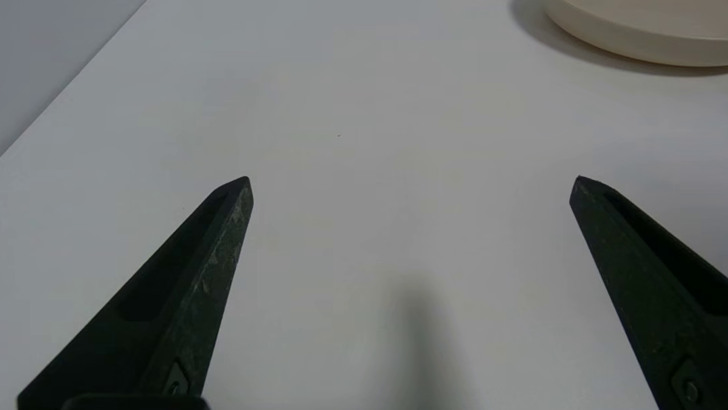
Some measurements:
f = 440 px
depth of the plate located at [668, 15]: 43.3 centimetres
pixel [506, 130]/pixel [680, 381] closer to camera: pixel [680, 381]
deeper of pixel [462, 83] and pixel [549, 346]: pixel [462, 83]
pixel [608, 51]/pixel [611, 326] closer to camera: pixel [611, 326]
true distance pixel [549, 346] to the plate located at [668, 15]: 40.8 centimetres
distance pixel [619, 40] to pixel [462, 83]: 13.8 centimetres
pixel [619, 40] z-depth: 36.3 centimetres
Distance (pixel [680, 381], pixel [506, 130]): 26.0 centimetres
